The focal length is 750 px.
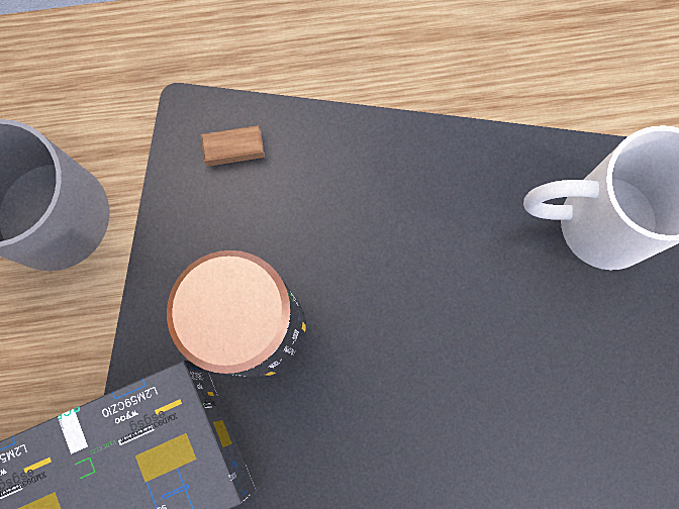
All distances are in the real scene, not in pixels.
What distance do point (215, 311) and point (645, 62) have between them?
1.203ft

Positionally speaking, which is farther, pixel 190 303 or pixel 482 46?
pixel 482 46

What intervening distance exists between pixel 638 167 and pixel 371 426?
0.25 metres

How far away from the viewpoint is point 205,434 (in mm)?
448

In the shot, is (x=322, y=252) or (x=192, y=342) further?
(x=322, y=252)

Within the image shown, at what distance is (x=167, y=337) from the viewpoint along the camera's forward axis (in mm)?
521

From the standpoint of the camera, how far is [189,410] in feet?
1.48

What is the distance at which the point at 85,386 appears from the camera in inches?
20.38

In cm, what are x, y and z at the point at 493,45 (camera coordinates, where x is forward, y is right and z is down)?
(55.3, 11.4, -15.4)

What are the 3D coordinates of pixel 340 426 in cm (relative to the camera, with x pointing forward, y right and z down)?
(50.7, 0.0, 11.6)

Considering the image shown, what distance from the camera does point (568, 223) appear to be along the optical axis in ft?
1.67

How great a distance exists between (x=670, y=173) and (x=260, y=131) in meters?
0.28

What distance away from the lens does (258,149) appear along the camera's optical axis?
1.734 ft

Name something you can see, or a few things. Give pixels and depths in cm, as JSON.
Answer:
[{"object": "block", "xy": [232, 145], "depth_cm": 53.0}, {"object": "mug", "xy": [647, 189], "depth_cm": 51.5}, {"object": "can", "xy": [235, 316], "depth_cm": 39.9}, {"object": "box", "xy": [113, 454], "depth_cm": 44.8}]

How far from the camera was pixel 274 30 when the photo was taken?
1.838 feet

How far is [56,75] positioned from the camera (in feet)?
1.83

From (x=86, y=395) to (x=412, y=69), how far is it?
1.066 ft
